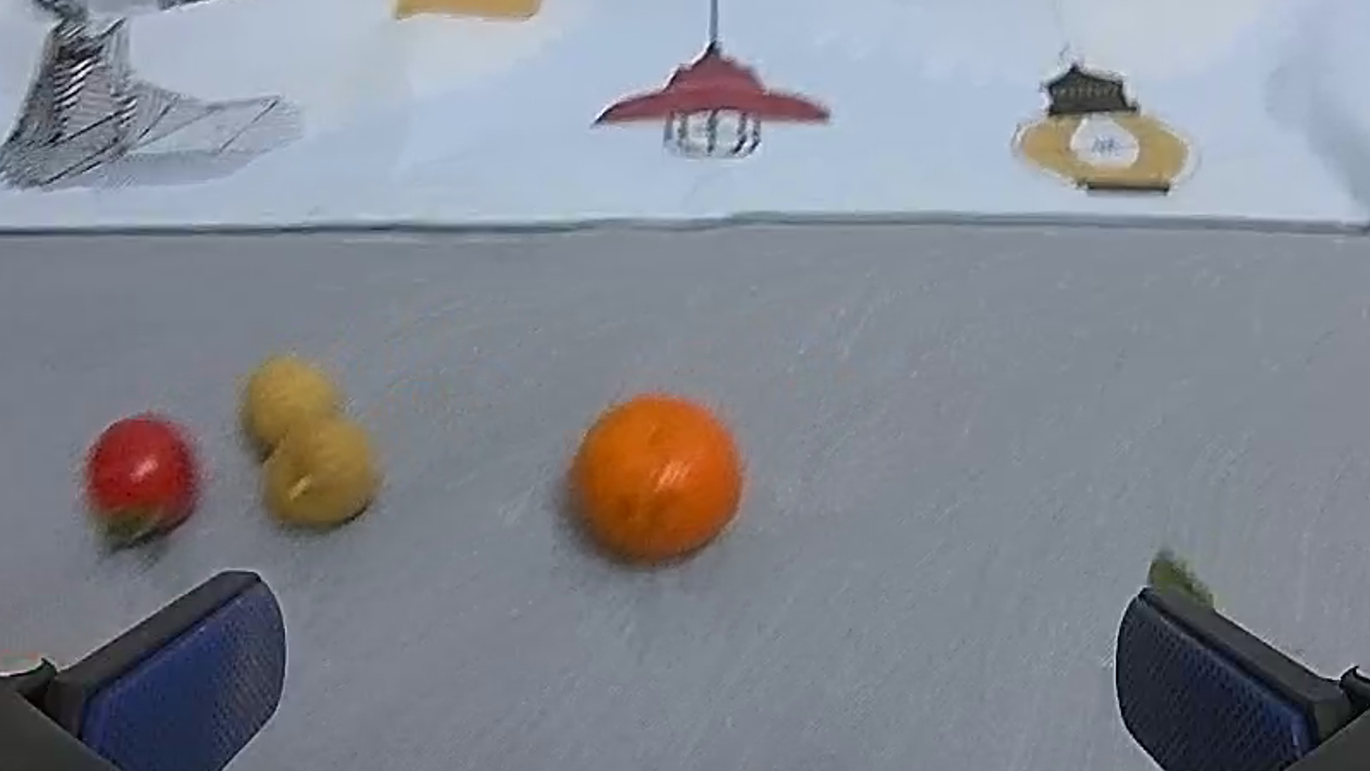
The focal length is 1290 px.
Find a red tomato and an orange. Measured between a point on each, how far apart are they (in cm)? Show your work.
Red tomato: pixel (136, 474), depth ≈ 30.0 cm
Orange: pixel (651, 474), depth ≈ 28.8 cm
Offset across the image ≈ 13.1 cm
Depth offset = 30.0 - 28.8 = 1.2 cm
Straight-line distance = √(offset across the image² + depth offset²) = √(13.1² + 1.2²) = 13.2 cm
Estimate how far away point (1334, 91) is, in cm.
43.6
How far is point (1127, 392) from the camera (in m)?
0.336
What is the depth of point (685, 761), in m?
0.256
